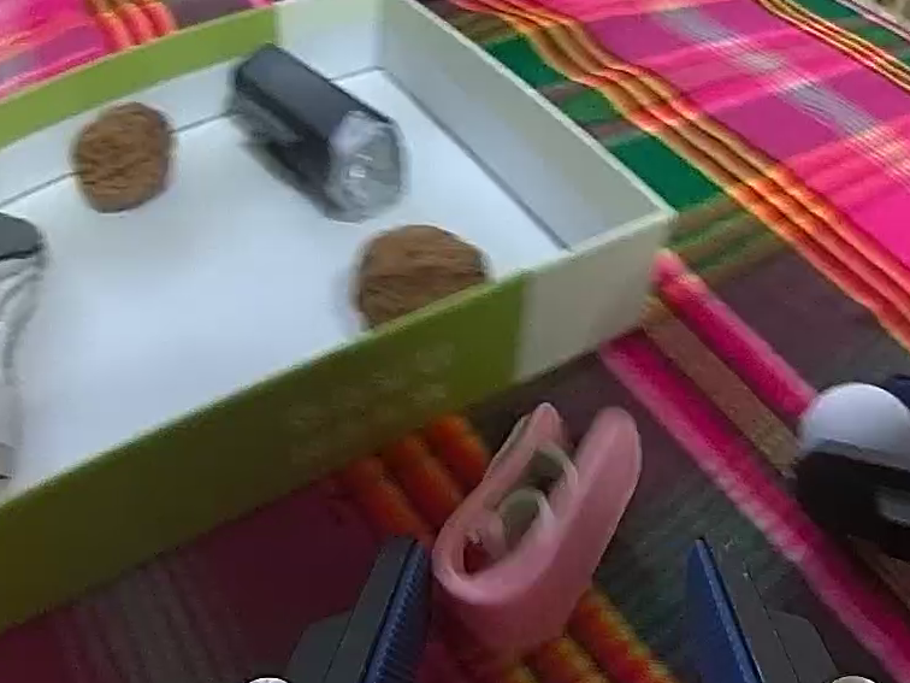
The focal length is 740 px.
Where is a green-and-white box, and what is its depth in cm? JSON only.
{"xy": [201, 368], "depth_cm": 15.5}
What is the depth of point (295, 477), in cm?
13.6
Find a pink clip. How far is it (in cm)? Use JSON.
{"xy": [515, 601], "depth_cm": 11.6}
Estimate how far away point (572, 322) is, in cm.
15.7
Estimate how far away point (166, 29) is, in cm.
26.1
